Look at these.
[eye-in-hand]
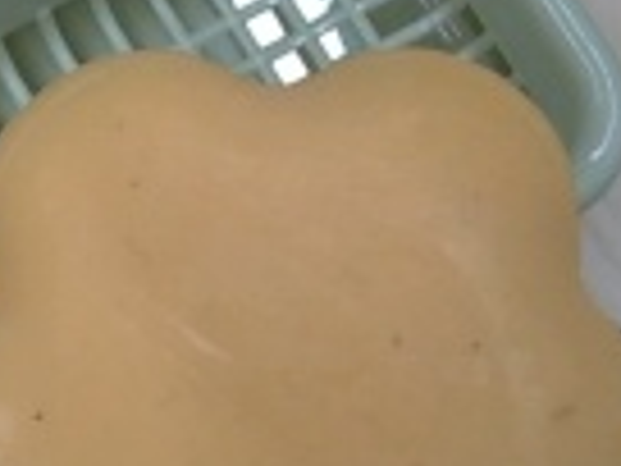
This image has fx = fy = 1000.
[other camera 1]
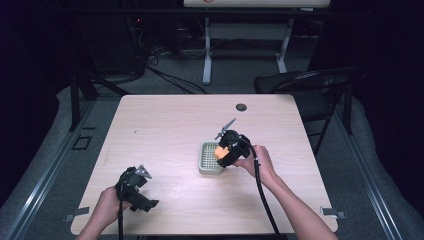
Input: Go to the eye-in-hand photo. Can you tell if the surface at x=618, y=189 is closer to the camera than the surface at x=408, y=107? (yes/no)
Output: No
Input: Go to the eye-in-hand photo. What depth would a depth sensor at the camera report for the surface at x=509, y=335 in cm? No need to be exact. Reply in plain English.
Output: The surface at x=509, y=335 has a depth from the camera of 7 centimeters.
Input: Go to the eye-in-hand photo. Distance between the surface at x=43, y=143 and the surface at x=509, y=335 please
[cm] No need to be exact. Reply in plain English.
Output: The distance of the surface at x=43, y=143 from the surface at x=509, y=335 is about 4 centimeters.
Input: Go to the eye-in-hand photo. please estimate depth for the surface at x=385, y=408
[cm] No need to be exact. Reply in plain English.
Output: The surface at x=385, y=408 lies at roughly 7 centimeters from the camera.
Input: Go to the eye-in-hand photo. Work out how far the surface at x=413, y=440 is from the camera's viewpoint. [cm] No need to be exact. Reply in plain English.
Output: The distance between the camera and the surface at x=413, y=440 comes out to 7 centimeters.
